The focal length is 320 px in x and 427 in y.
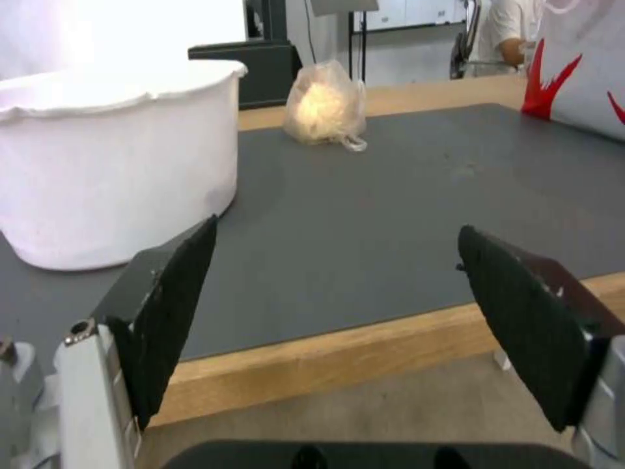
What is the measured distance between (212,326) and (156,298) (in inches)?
4.15

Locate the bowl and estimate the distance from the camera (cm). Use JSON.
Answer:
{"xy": [117, 162], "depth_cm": 20.6}

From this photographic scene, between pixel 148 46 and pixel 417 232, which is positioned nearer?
pixel 417 232

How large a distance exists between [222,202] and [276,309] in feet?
0.407

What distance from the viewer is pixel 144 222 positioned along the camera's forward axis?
0.762 feet

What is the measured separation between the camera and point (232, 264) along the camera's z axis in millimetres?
235

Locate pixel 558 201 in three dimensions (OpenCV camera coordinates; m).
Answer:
(0.224, -0.023, 0.287)

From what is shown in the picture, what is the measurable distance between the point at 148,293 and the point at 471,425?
1175 millimetres

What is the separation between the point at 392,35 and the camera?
2943 mm

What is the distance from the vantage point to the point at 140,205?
22.5 centimetres

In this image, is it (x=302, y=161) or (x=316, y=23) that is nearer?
(x=302, y=161)

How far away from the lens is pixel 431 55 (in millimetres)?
3078

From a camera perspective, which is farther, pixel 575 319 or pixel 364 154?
pixel 364 154

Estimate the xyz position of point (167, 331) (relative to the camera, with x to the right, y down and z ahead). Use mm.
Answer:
(-43, 22, 94)

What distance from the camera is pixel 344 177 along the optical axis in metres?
0.350

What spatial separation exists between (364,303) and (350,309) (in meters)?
0.010

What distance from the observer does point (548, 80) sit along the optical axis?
0.447m

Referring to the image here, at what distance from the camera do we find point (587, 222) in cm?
25.8
